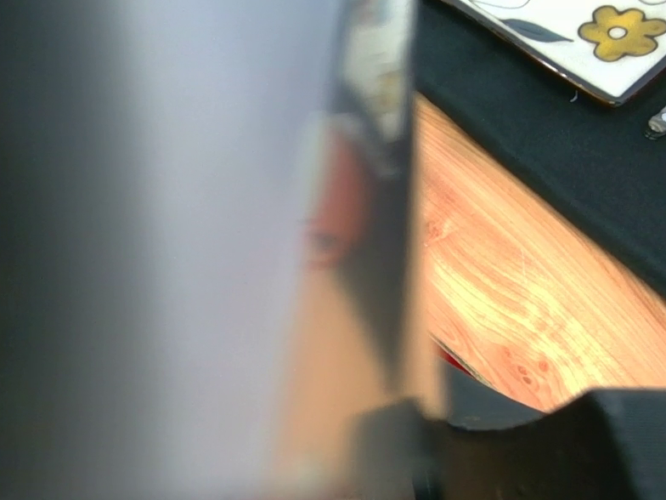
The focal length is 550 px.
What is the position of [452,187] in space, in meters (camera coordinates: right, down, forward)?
(0.070, -0.037, 0.333)

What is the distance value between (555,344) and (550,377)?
1.8cm

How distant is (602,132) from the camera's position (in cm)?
33.3

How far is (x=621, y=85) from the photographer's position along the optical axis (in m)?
0.329

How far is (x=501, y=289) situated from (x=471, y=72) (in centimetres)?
14.0

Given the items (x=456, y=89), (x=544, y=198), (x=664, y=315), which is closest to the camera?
(x=664, y=315)

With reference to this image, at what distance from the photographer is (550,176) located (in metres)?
0.321

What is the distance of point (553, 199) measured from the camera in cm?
32.0

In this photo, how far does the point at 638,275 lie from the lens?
303mm

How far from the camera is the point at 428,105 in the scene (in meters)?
0.357

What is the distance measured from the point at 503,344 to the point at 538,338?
1.8 centimetres

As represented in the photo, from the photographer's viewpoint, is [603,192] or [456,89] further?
[456,89]

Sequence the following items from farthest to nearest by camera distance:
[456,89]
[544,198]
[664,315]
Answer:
[456,89], [544,198], [664,315]

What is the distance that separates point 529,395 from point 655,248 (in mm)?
103

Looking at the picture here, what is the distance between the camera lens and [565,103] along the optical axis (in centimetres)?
34.1

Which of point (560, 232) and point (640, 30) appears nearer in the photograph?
point (560, 232)

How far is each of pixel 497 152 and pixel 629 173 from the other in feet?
0.233

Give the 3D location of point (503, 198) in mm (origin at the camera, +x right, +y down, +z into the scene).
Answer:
(98, -30, 328)

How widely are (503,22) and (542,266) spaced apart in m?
0.160

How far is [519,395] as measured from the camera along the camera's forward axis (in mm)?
284

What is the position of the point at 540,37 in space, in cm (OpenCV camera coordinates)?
(12.7, -13.1, 35.1)

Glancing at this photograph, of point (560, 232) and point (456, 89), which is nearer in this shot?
point (560, 232)

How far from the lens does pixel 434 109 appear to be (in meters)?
0.356
